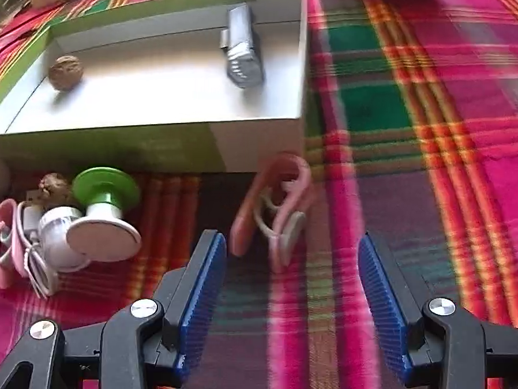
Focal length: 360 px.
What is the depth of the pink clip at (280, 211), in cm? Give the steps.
Actual size ≈ 2.7 cm
Edge pixels: (245, 197), (305, 221)
Apparent size = √((305 − 245)² + (221 − 197)²) = 65 px
Depth = focal length × actual size / apparent size = 360 × 2.7 / 65 = 15.0 cm
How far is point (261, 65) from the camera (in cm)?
20.2
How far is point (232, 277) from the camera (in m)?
0.137
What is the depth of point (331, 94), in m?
0.204
